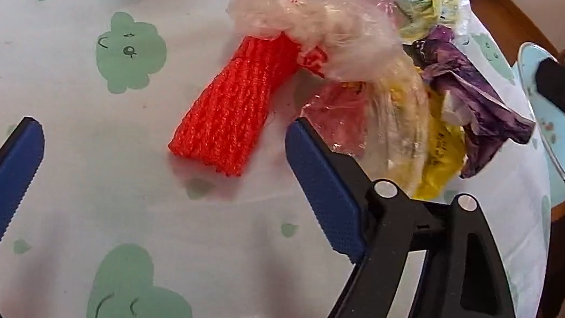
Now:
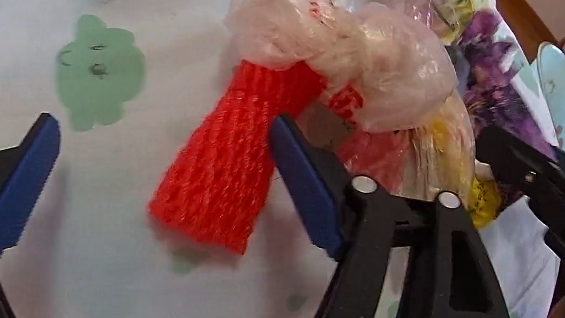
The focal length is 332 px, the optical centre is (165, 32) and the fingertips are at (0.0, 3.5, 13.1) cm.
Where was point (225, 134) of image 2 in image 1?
[228, 84]
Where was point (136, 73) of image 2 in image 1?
[159, 53]
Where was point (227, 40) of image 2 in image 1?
[231, 30]
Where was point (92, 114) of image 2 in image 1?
[125, 82]
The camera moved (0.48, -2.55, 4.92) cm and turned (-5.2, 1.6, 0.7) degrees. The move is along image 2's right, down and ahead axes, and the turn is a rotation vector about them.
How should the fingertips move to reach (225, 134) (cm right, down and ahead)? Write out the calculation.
In image 1: (228, 84)
Lens distortion: small
With the camera's turn undone = (228, 84) rotated by (5.2, -1.6, -0.7) degrees = (218, 53)
Disparity in y = 53 - 134 = -81 px
Pixels from centre = 53 - 32 = 21 px
Depth = (focal length * move down - pixels from centre * move ahead) / disparity = (332 * (-2.55) - 21 * 4.92) / (-81) = (-846.6 - 103.32) / (-81) = -949.92 / (-81) = 11.7 cm
Right of the camera = (x - centre x) * depth / focal length = (225 - 165) * 11.7 / 332 = 2.1 cm
Down from the camera = (y - centre y) * depth / focal length = (134 - 32) * 11.7 / 332 = 3.6 cm
Offset = (right, down, depth) - fingertips = (2.1, 3.6, 11.7) - (0.0, 3.5, 13.1) = (2.1, 0.1, -1.4) cm
Between the fingers? maybe
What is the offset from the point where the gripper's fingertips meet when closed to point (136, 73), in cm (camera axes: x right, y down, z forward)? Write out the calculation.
In image 1: (159, 53)
Lens distortion: small
With the camera's turn undone = (159, 53) rotated by (5.2, -1.6, -0.7) degrees = (150, 23)
Disparity in y = 23 - 73 = -50 px
Pixels from centre = 23 - 32 = -9 px
Depth = (focal length * move down - pixels from centre * move ahead) / disparity = (332 * (-2.55) - (-9) * 4.92) / (-50) = (-846.6 - (-44.28)) / (-50) = -802.32 / (-50) = 16.0 cm
Right of the camera = (x - centre x) * depth / focal length = (136 - 165) * 16.0 / 332 = -1.4 cm
Down from the camera = (y - centre y) * depth / focal length = (73 - 32) * 16.0 / 332 = 2.0 cm
Offset = (right, down, depth) - fingertips = (-1.4, 2.0, 16.0) - (0.0, 3.5, 13.1) = (-1.4, -1.5, 2.9) cm
Between the fingers? no
